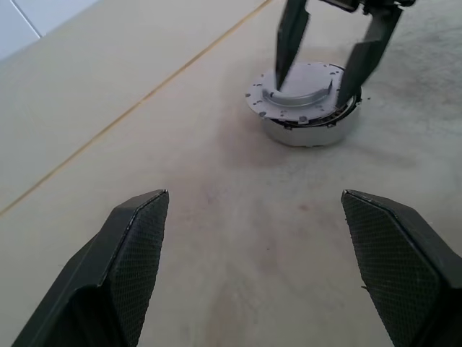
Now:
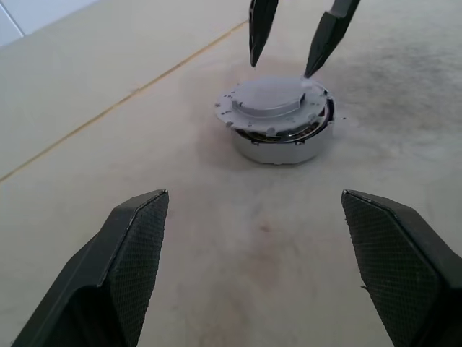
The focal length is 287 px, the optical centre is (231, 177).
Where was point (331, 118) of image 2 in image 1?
[359, 100]
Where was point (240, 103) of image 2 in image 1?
[271, 93]
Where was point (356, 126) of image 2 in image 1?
[381, 105]
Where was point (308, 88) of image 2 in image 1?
[335, 73]
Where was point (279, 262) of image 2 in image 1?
[320, 237]
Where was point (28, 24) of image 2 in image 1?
[43, 26]
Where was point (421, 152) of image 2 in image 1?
[448, 126]
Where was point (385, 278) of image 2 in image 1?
on the gripper
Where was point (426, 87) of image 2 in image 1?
[449, 62]
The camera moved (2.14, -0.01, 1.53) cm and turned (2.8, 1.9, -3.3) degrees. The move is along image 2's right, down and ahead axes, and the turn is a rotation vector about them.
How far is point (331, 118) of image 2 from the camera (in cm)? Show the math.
In image 1: (359, 100)
Lens distortion: small
With the camera's turn undone = (359, 100) rotated by (-2.8, -1.9, 3.3) degrees = (350, 123)
Shift in x = 350 − 331 = 19 px
Pixels from centre = 350 − 231 = 119 px
Depth = (focal length × move right − pixels from centre × move ahead) / shift = (287 × 2.14 − 119 × 1.53) / 19 = (614.18 − 182.07) / 19 = 432.11 / 19 = 22.7 cm
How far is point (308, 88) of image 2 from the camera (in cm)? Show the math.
In image 1: (335, 73)
Lens distortion: small
With the camera's turn undone = (335, 73) rotated by (-2.8, -1.9, 3.3) degrees = (328, 95)
Shift in x = 328 − 308 = 20 px
Pixels from centre = 328 − 231 = 97 px
Depth = (focal length × move right − pixels from centre × move ahead) / shift = (287 × 2.14 − 97 × 1.53) / 20 = (614.18 − 148.41) / 20 = 465.77 / 20 = 23.3 cm
